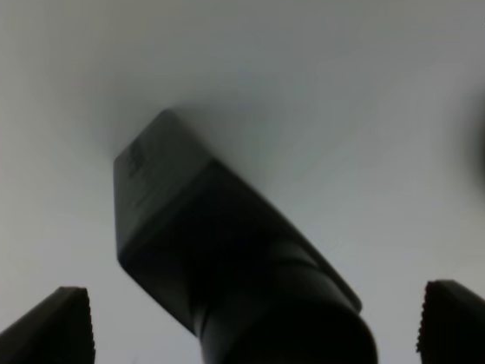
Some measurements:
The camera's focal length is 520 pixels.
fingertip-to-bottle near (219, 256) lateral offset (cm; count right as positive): -0.9
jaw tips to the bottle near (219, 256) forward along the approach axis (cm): 0.6
